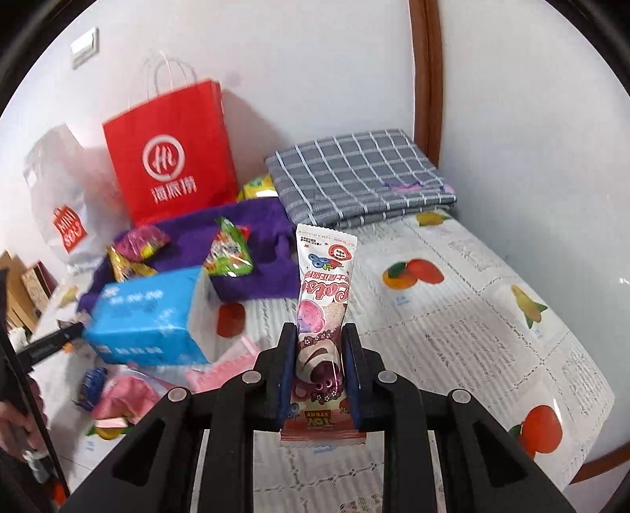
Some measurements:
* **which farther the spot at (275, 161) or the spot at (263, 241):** The spot at (275, 161).
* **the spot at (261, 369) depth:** 8.1 centimeters.
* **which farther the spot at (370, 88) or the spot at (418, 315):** The spot at (370, 88).
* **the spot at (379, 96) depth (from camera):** 47.3 centimeters.
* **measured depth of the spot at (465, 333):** 20.3 centimeters.
